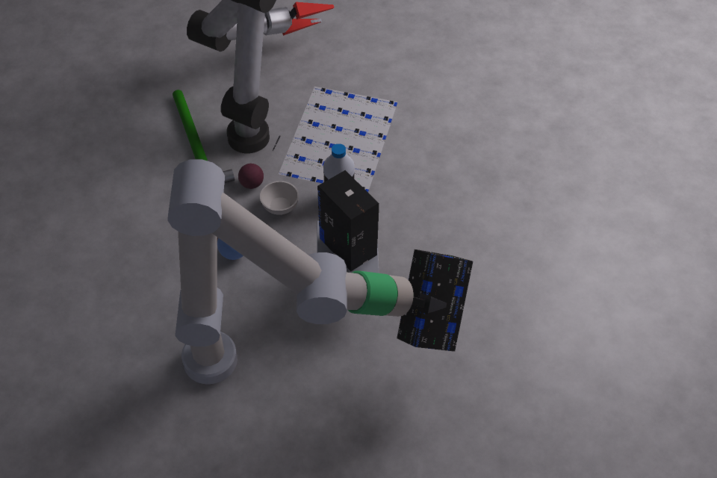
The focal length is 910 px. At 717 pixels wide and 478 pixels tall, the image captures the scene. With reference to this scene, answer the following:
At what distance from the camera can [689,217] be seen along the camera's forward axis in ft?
6.58

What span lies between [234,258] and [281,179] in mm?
255

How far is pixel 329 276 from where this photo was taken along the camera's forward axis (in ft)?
4.70

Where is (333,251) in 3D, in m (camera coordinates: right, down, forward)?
(-0.049, 0.024, 1.799)

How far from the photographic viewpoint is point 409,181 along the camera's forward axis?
2.06 meters

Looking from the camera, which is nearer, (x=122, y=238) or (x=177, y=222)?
(x=177, y=222)

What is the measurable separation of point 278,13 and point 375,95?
0.993 feet

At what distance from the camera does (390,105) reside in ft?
7.24

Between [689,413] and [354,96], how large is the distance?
3.459 ft

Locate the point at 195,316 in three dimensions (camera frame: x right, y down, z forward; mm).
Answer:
(-284, 135, 1590)

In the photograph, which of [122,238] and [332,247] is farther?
[122,238]

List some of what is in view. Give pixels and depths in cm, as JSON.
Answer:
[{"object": "bowl", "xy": [279, 197], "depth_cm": 202.3}]

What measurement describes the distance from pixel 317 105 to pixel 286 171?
8.73 inches

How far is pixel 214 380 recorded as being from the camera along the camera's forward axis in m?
1.73

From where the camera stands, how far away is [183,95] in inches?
86.30

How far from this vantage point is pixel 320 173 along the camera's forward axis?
207.2 centimetres

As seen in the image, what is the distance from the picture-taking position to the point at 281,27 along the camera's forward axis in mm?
2174

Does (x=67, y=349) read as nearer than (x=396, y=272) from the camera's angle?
Yes
